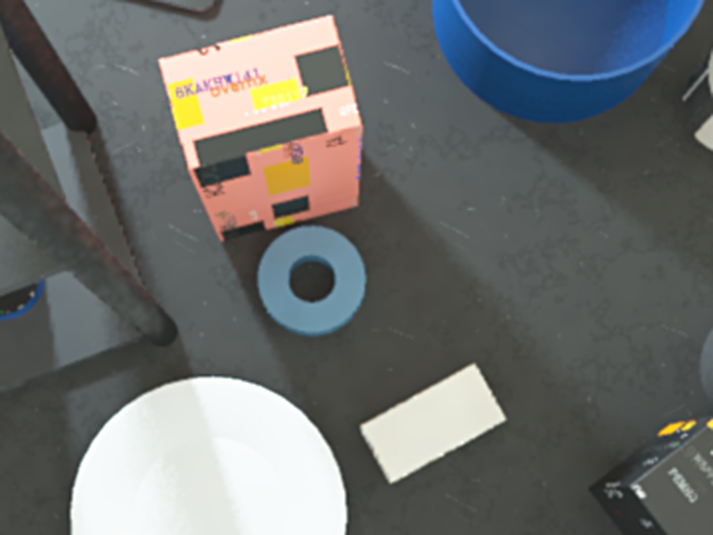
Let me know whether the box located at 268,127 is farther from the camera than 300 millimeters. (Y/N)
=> Y
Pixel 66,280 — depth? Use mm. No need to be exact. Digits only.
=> 828
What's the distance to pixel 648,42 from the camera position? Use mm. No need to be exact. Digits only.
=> 873
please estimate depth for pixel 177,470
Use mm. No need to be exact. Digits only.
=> 813
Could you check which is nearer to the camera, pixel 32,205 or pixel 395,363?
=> pixel 32,205
